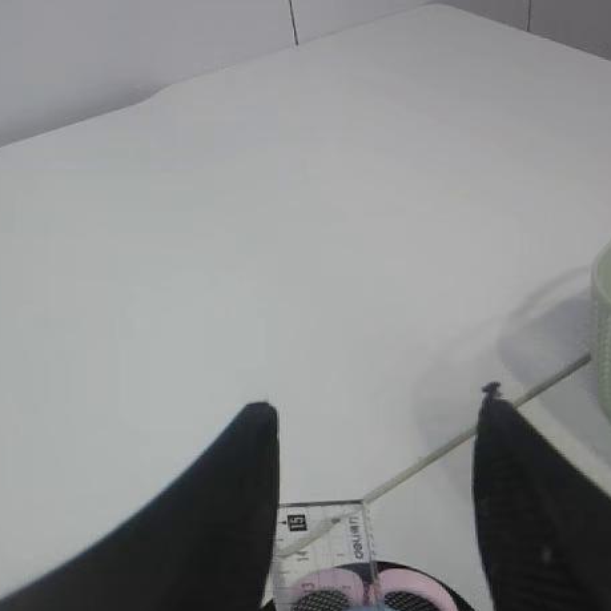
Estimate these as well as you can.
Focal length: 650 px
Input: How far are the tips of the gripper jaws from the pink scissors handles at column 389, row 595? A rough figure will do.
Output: roughly 9 cm
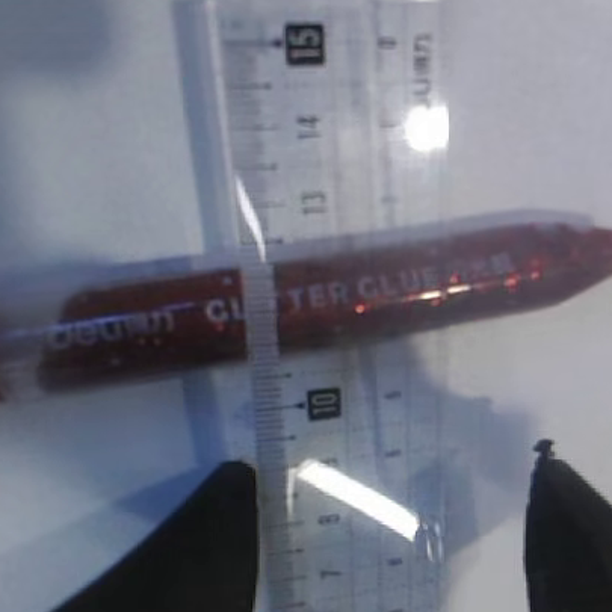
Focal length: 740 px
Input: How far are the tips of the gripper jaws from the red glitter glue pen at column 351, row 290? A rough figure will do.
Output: roughly 4 cm
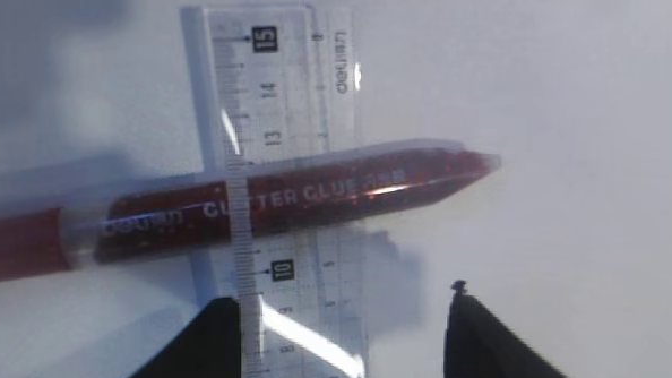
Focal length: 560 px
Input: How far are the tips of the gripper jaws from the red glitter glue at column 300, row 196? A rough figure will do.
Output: roughly 3 cm
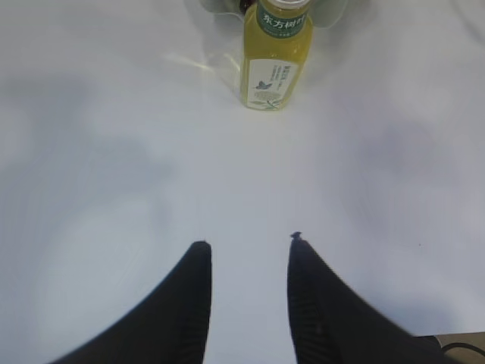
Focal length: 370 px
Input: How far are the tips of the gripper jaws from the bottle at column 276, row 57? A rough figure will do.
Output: roughly 24 cm
